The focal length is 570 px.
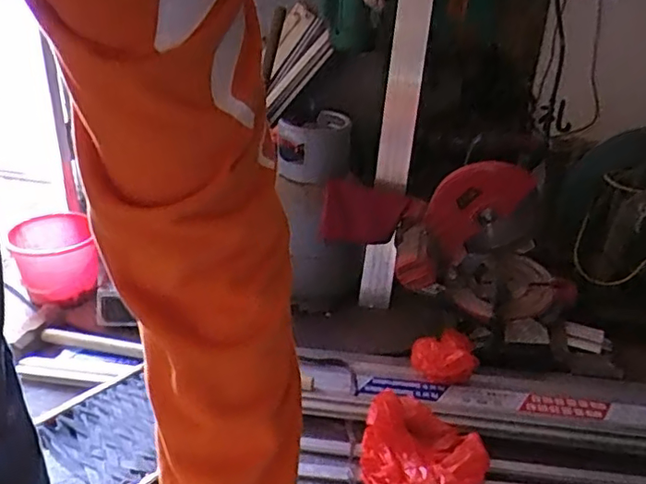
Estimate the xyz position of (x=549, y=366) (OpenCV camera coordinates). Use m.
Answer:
(0.514, 0.282, 1.303)

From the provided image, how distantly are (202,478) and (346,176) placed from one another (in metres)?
1.251

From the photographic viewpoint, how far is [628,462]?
1.104 m

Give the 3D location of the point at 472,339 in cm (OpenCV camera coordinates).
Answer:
(36.8, 23.9, 141.0)

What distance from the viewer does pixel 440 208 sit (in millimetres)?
1478

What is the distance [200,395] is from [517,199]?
109.5 cm

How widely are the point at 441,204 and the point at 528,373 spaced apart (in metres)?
0.463

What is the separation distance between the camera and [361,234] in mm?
1513

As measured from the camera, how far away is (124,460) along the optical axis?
0.834 meters

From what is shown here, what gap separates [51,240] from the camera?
5.301ft

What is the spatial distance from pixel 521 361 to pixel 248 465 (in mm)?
1085

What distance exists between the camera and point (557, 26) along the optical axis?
5.557 ft

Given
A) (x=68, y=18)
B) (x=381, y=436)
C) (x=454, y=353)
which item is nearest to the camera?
(x=68, y=18)

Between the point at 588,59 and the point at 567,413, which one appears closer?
the point at 567,413

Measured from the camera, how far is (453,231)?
4.796ft

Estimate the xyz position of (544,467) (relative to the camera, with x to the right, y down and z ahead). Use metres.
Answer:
(0.428, 0.435, 1.108)

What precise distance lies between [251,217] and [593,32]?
1.784m

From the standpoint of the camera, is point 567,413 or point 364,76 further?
point 364,76

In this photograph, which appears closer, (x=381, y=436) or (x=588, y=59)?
(x=381, y=436)

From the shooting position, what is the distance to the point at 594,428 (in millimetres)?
1154

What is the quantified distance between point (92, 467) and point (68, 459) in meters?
0.040

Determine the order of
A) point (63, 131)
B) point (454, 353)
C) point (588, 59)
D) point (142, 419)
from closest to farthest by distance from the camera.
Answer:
point (142, 419), point (454, 353), point (63, 131), point (588, 59)

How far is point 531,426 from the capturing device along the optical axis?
1217mm
